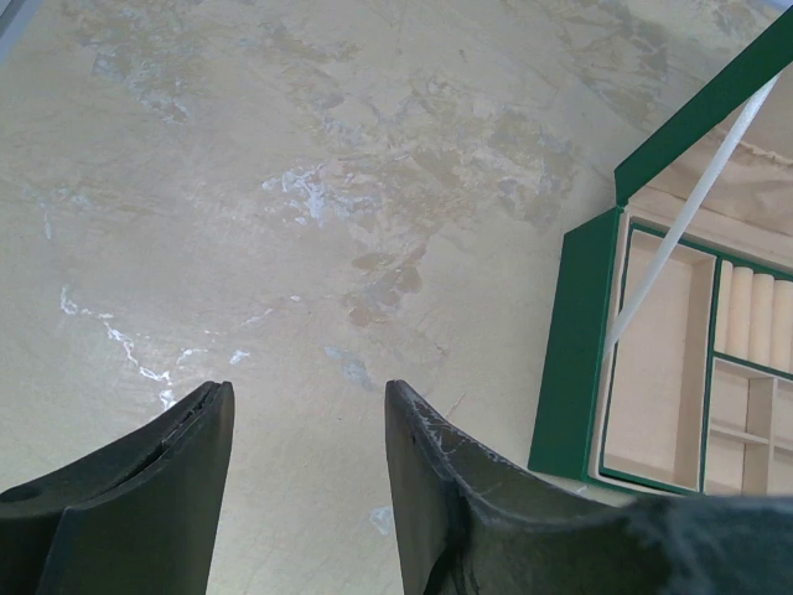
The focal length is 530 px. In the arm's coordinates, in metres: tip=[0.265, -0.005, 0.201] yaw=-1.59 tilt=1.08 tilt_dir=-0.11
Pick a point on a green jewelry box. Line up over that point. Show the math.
Green jewelry box: pixel (704, 409)
Going straight down, the gripper lands at: (270, 414)
Error right in the image ≈ 0.255 m
Error up in the image ≈ 0.003 m
Image right, in the arm's axes = (cos(yaw), sin(yaw)) = (cos(-1.59), sin(-1.59)) = (-0.019, -1.000)
Image up, in the arm's axes = (-sin(yaw), cos(yaw)) = (1.000, -0.019)
Move = error right × image right + error up × image up = 0.255 × (-0.019, -1.000) + 0.003 × (1.000, -0.019) = (-0.002, -0.255) m
Goal = tip + move = (0.265, -0.005) + (-0.002, -0.255) = (0.263, -0.260) m
Length of the move = √((-0.002)² + (-0.255)²) = 0.255 m
Already lined up (within 0.02 m)? 0.255 ≥ 0.02, so no
